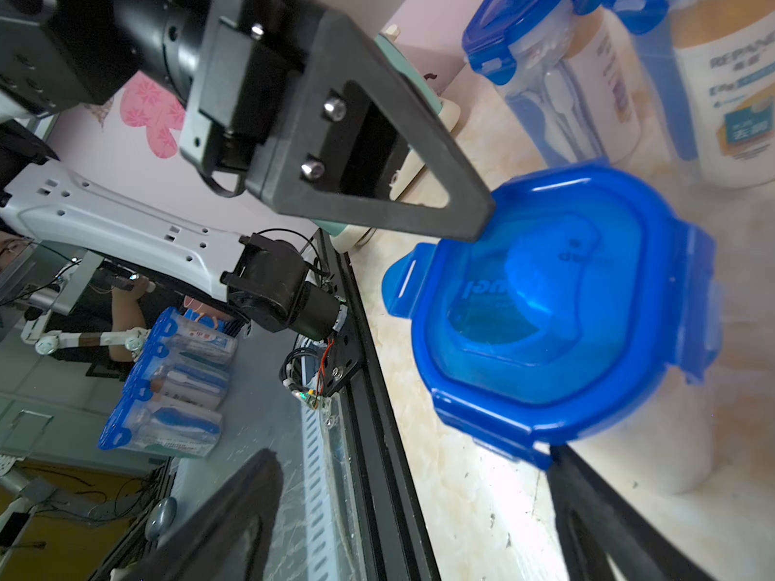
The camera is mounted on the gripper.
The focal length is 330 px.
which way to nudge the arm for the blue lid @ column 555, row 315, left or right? right
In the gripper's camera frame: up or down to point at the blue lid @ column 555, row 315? up
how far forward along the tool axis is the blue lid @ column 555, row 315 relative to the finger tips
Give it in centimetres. 1.7 cm
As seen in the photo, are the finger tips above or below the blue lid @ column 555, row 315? below
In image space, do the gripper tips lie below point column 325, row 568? no
